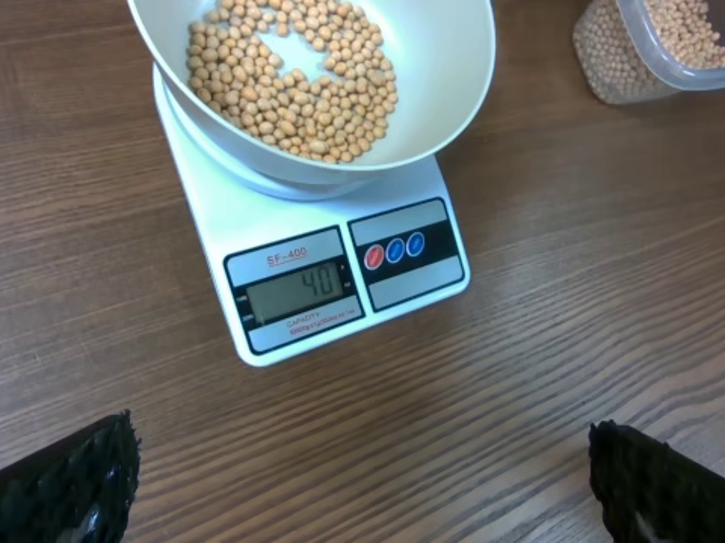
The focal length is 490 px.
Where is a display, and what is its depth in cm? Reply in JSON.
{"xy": [292, 293], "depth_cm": 26.9}
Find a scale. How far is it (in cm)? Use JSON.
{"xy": [336, 257], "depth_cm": 28.0}
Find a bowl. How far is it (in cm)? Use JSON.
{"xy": [437, 30], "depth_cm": 26.9}
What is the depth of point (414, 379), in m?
0.304
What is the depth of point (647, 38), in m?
0.334
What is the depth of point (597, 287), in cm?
37.0
